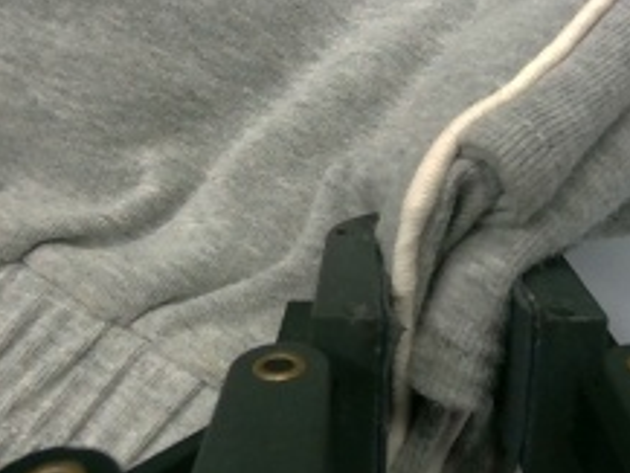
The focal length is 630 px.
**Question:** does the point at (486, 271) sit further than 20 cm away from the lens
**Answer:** No.

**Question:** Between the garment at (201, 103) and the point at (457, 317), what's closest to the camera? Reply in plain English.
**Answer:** Closer: the point at (457, 317)

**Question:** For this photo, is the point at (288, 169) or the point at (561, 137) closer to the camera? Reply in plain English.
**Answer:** That's the point at (561, 137).

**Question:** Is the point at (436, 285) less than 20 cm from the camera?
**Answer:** Yes.

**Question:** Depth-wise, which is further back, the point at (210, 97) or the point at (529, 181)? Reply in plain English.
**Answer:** The point at (210, 97) is deeper.

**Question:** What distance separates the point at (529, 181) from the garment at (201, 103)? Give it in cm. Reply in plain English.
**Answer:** Estimated: 7.3 cm.

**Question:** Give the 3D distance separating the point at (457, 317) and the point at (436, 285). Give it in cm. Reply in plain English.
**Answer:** It comes to 0.5 cm.

